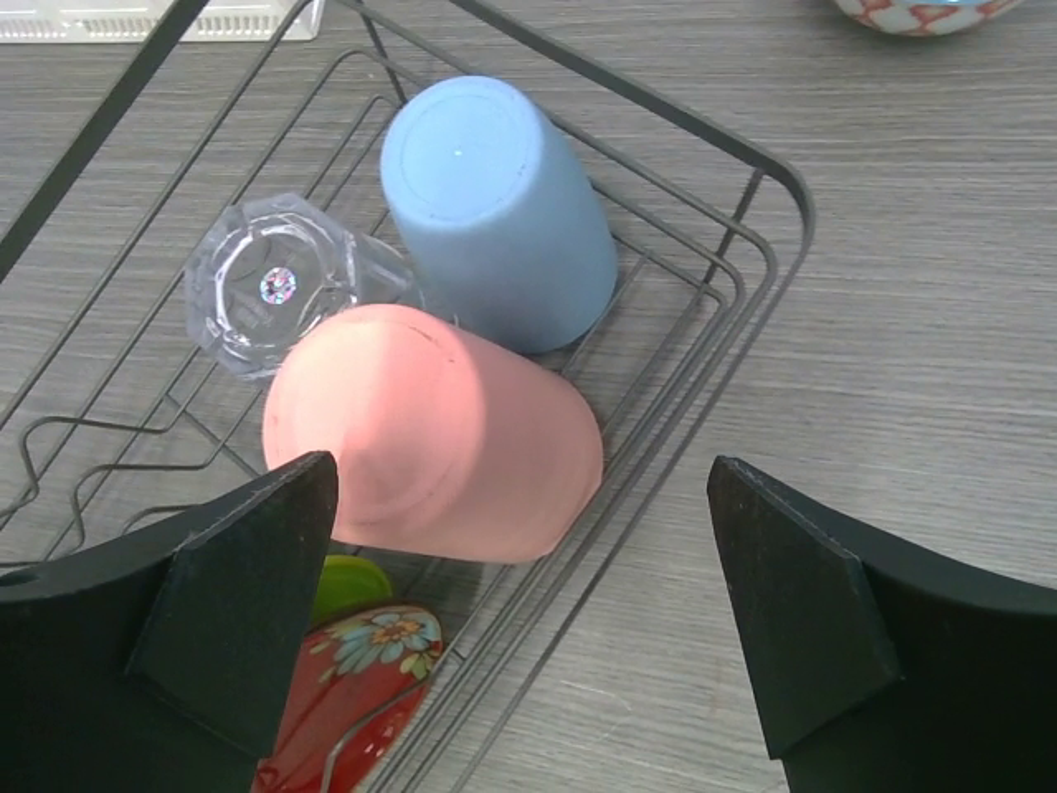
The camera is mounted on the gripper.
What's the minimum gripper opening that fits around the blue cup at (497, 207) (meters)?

About 0.07 m across.

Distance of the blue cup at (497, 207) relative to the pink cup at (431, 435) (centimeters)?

The distance is about 7 cm.

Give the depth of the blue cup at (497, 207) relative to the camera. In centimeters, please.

I'd estimate 19 cm.

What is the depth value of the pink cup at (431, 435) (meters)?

Looks like 0.15 m.

